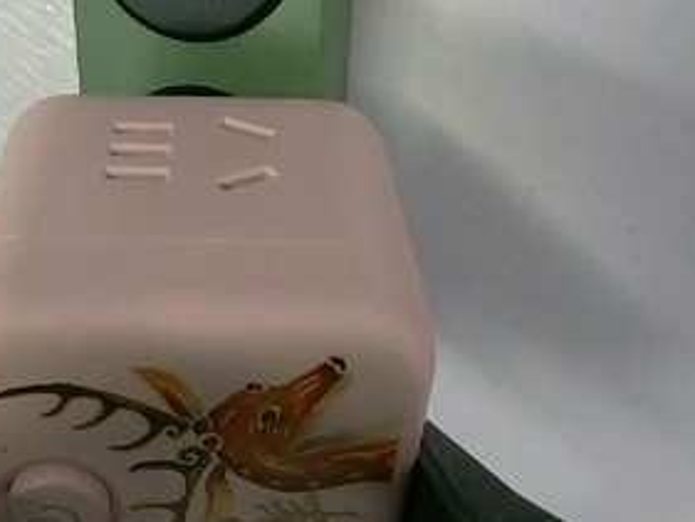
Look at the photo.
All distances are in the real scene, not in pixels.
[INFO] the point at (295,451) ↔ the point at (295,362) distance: 13 millimeters
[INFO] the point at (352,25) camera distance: 195 millimeters
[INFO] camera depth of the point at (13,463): 112 millimeters
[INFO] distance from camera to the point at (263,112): 144 millimeters
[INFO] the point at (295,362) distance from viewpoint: 107 millimeters
